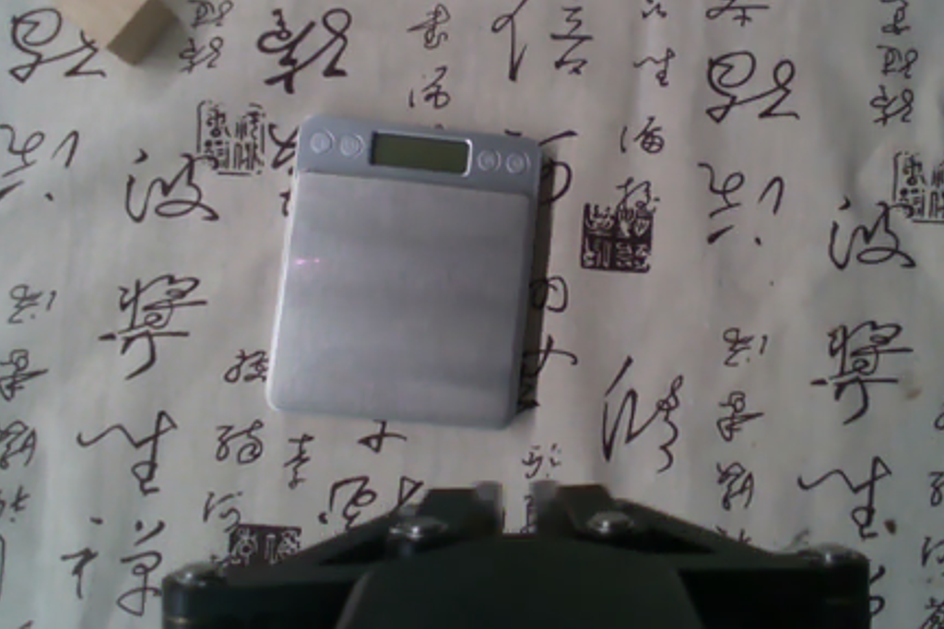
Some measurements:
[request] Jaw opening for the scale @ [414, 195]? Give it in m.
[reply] approx. 0.103 metres
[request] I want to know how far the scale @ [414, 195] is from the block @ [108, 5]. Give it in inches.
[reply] approx. 5.8 inches
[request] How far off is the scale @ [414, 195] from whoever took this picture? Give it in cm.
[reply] approx. 42.0 centimetres
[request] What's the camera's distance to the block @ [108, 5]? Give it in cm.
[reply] approx. 40.7 centimetres
